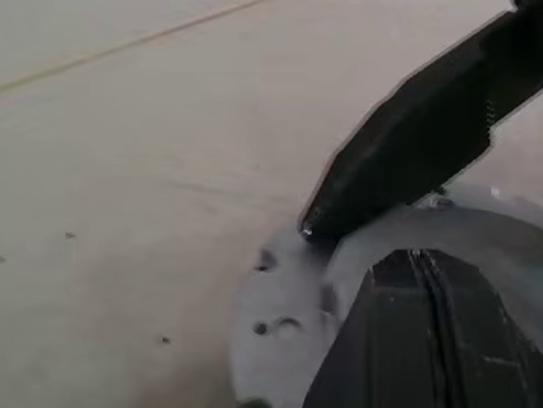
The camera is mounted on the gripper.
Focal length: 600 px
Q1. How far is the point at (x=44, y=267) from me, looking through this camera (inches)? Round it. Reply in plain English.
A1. The depth of the point at (x=44, y=267) is 7 in.

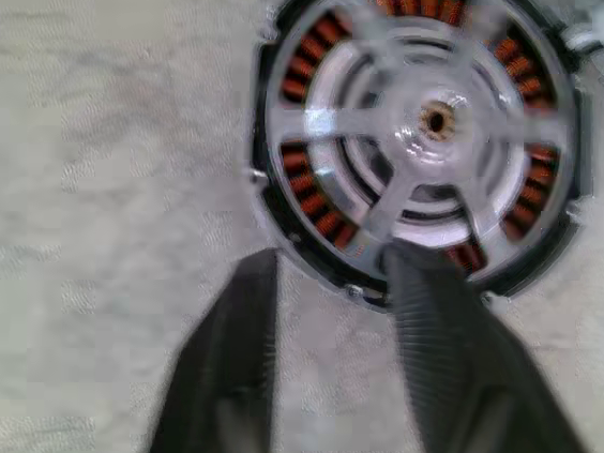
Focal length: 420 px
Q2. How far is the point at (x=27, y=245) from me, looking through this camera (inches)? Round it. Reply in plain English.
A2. The depth of the point at (x=27, y=245) is 4 in.

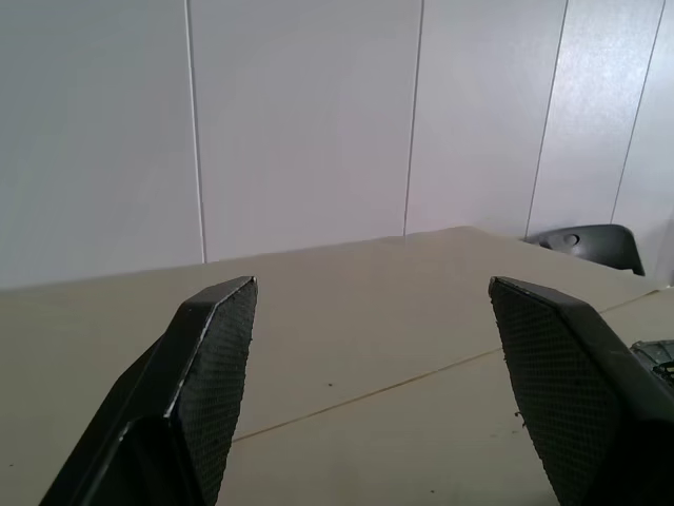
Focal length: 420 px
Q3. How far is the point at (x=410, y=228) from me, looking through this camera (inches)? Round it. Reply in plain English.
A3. The depth of the point at (x=410, y=228) is 33 in.

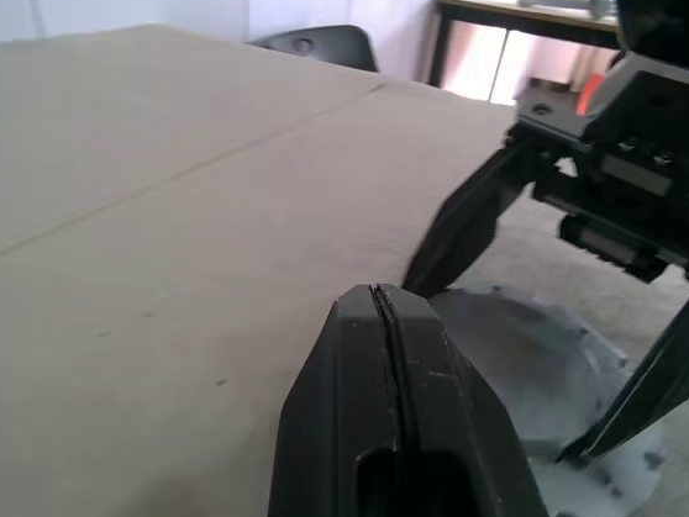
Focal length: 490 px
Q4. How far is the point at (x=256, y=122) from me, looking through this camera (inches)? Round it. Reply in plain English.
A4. The depth of the point at (x=256, y=122) is 16 in.

